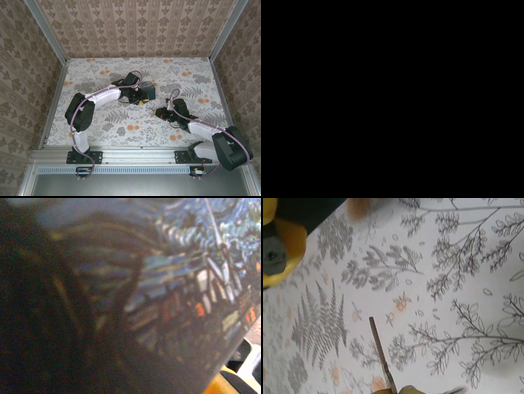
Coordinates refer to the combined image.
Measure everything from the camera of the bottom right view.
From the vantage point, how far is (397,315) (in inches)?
7.72

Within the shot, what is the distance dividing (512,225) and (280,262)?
0.107 m

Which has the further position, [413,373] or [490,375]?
[413,373]

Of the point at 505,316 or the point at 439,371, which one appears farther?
the point at 439,371

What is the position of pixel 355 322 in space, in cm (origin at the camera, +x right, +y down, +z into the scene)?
(-3.4, 2.3, 24.2)

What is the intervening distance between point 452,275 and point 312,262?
0.214m

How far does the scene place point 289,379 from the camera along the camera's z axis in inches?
14.94

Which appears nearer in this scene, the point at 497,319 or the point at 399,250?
the point at 497,319

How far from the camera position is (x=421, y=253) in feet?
0.585

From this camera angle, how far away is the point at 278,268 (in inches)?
4.67

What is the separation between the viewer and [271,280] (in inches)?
5.45

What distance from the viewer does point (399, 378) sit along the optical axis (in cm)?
19.2

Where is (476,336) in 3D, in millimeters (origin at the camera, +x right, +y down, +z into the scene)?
(44, 21, 144)

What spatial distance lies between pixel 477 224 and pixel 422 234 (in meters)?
0.042

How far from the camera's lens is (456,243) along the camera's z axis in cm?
15.7

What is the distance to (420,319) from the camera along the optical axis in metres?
0.177

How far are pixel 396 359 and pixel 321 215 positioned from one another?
0.112m
